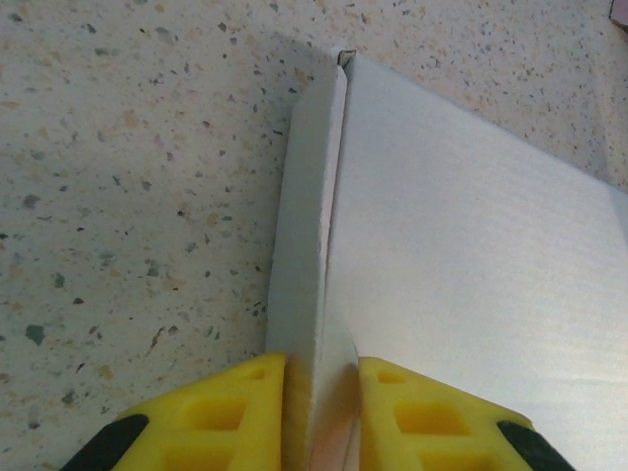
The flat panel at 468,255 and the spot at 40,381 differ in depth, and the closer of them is the spot at 40,381.
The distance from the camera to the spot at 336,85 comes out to 9.7 cm.
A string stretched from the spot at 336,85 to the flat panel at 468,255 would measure 6.3 cm.
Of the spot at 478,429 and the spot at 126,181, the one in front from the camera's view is the spot at 478,429.
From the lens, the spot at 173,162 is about 10.2 cm away.
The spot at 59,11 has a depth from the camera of 9.2 cm.
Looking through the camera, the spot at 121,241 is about 9.4 cm away.
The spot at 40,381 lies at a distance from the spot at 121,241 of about 3.4 cm.
